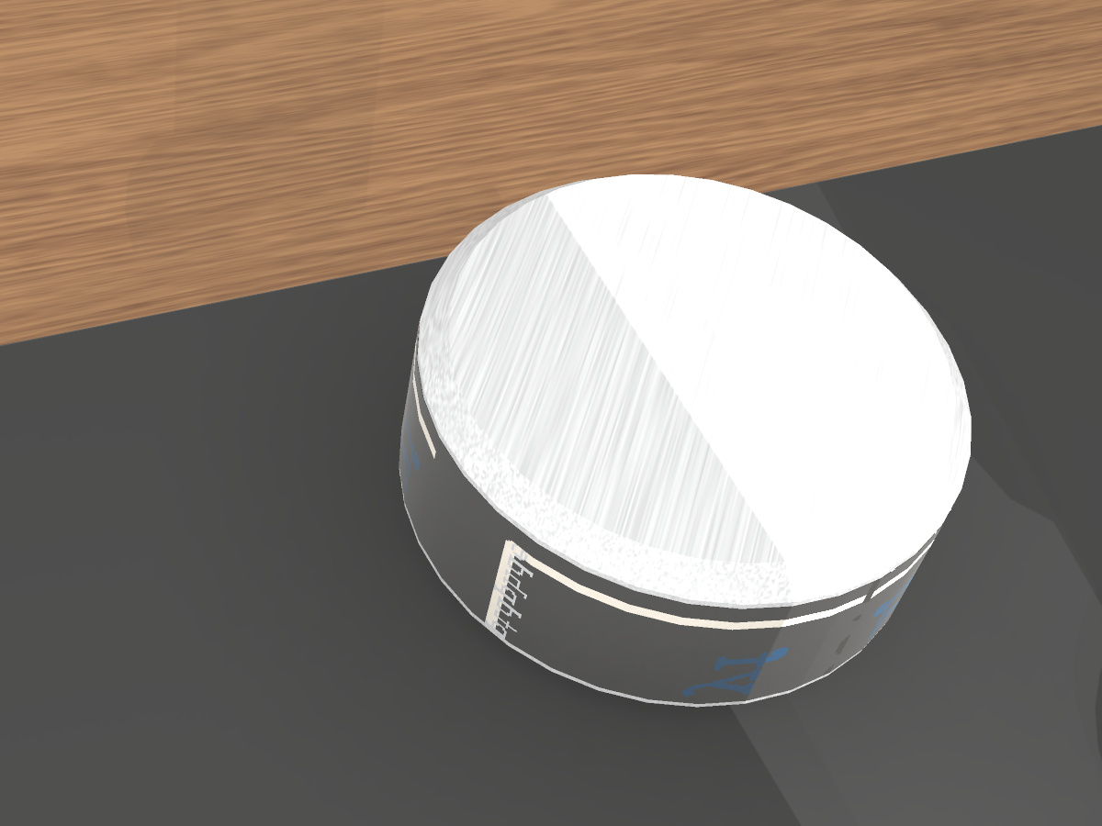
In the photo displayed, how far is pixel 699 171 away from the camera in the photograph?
5.617 ft

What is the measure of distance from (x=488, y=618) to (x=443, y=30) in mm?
1589

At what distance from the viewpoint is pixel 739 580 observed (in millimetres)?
235

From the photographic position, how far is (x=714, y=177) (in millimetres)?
1710

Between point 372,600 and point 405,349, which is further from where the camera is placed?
point 405,349

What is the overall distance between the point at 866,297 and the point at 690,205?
0.032 m

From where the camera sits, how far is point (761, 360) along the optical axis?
0.260 meters

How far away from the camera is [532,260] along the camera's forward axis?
266mm

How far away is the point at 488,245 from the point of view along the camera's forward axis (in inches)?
10.48

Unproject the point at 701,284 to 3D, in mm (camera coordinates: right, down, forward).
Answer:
(23, -20, 269)

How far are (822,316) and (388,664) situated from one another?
0.085m

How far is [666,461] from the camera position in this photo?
0.802 feet

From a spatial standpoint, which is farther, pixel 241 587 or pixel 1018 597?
pixel 1018 597

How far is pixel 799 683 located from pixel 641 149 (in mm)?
1491

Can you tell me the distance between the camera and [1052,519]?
297 mm

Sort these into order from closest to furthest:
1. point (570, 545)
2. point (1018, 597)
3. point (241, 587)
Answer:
1. point (570, 545)
2. point (241, 587)
3. point (1018, 597)

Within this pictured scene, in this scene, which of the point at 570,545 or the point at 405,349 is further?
the point at 405,349

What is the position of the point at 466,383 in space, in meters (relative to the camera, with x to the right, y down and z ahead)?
(-0.012, -0.004, 0.248)

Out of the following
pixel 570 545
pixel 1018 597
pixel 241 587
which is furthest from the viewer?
pixel 1018 597

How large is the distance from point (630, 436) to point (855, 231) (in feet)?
0.356

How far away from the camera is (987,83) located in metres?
1.887

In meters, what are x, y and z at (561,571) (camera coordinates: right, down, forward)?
(0.001, 0.022, 0.239)
